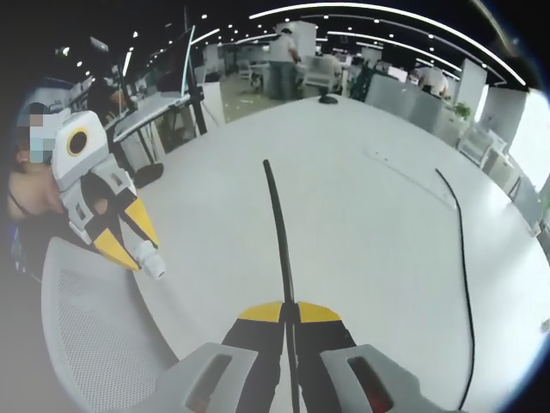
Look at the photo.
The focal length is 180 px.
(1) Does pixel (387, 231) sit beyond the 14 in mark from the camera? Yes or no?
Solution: no
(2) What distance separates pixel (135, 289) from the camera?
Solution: 8.3 in
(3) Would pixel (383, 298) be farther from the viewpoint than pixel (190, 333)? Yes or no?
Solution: yes
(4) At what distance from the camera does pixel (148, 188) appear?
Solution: 14.1 in
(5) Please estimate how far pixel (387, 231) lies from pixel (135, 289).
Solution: 17.6 in
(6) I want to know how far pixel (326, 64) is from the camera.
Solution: 78.4 in
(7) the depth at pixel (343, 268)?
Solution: 9.4 in
